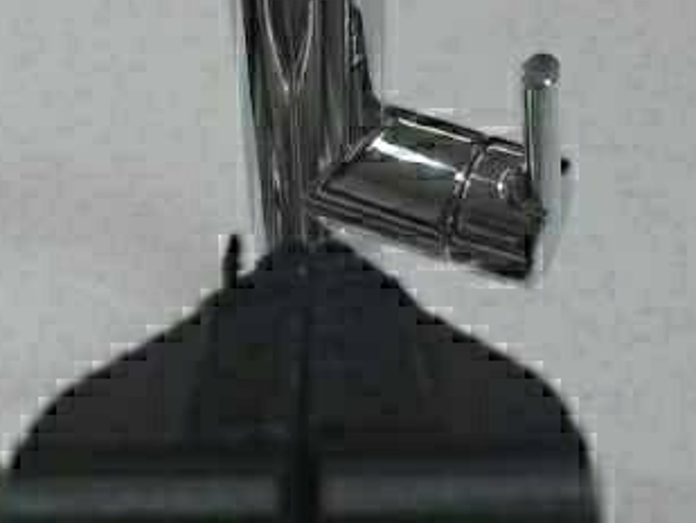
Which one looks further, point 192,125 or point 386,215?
point 192,125

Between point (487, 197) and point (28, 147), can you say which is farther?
point (28, 147)

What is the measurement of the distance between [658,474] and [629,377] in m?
0.04

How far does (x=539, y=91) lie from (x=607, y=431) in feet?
0.87

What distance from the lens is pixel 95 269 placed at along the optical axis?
60.3cm

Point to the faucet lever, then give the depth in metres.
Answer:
(539, 156), 0.349 metres

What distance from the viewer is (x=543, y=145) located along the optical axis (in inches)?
13.56

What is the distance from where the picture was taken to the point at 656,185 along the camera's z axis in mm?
627

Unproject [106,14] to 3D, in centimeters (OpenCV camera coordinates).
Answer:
(-11.6, -11.8, 69.6)

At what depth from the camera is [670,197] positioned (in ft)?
2.04

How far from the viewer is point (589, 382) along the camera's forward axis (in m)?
0.57

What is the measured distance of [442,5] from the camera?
0.70 meters

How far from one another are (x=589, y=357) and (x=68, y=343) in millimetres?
206

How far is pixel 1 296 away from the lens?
596 mm

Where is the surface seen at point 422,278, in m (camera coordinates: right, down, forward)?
(0.031, 0.007, 0.603)

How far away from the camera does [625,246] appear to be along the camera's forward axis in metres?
0.61

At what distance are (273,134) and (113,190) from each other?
270 mm
